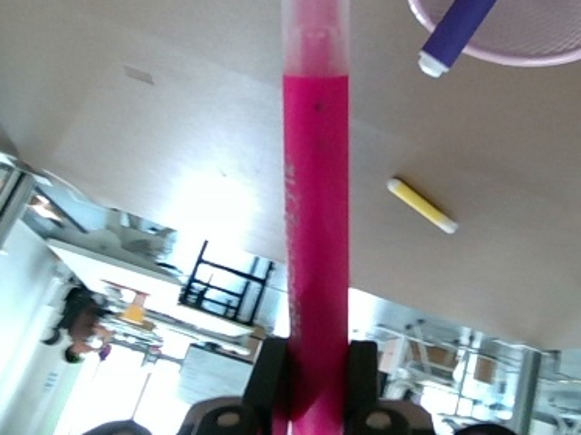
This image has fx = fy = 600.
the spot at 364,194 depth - 76.5 cm
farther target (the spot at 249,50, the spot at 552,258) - the spot at 552,258
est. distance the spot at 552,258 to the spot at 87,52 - 61.5 cm
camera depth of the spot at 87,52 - 62.9 cm
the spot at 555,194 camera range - 58.8 cm
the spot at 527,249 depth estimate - 76.3 cm
